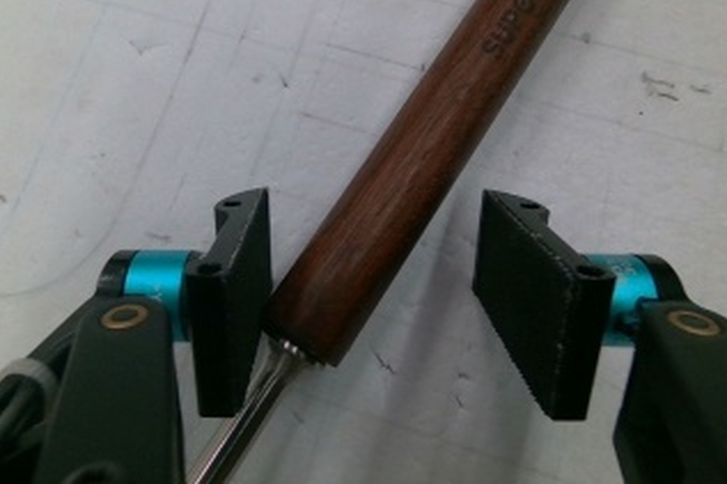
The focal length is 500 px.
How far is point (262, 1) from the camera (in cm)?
12.8
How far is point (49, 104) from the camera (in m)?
0.123
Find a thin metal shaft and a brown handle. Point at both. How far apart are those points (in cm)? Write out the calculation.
Thin metal shaft: at (219, 462), depth ≈ 8.6 cm
Brown handle: at (335, 283), depth ≈ 9.2 cm
Offset across the image ≈ 3.7 cm
Depth offset = 9.2 - 8.6 = 0.6 cm
Distance = √(offset across the image² + depth offset²) = √(3.7² + 0.6²) = 3.7 cm
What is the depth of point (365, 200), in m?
0.096
